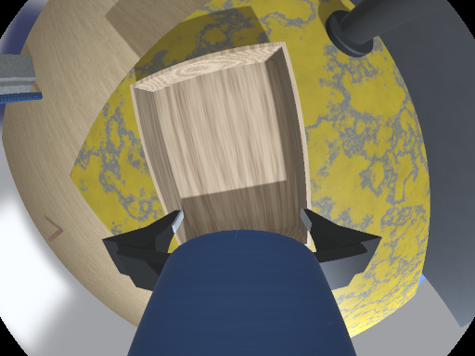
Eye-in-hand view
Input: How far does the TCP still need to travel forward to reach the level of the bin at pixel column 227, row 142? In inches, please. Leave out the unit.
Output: 6.1
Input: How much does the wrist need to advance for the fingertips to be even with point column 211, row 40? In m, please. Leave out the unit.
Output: 0.162
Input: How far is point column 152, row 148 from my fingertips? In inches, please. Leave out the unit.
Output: 6.7
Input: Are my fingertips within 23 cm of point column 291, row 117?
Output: Yes.
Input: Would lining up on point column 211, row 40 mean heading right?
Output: No.
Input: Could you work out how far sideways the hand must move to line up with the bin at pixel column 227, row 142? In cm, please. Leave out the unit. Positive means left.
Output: 2.0
